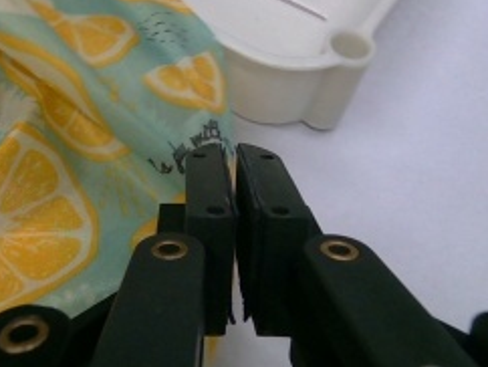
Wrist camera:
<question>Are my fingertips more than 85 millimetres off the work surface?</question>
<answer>No.</answer>
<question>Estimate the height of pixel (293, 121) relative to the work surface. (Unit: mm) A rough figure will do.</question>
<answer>0 millimetres.</answer>
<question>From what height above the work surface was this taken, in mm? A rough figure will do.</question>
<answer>136 millimetres.</answer>
